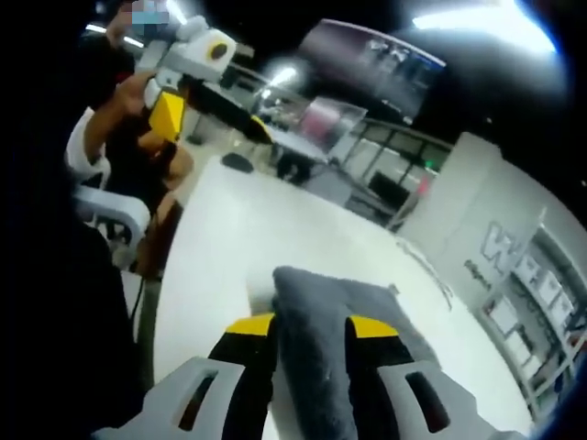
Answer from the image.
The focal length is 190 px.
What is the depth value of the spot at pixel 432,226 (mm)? 2320 mm from the camera.
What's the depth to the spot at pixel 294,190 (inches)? Looks like 25.1 in.
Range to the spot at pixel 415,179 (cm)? About 333.7 cm.
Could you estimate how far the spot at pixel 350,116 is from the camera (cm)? About 61.4 cm.
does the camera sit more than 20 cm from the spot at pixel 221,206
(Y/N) Y
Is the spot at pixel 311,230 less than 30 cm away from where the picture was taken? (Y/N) N
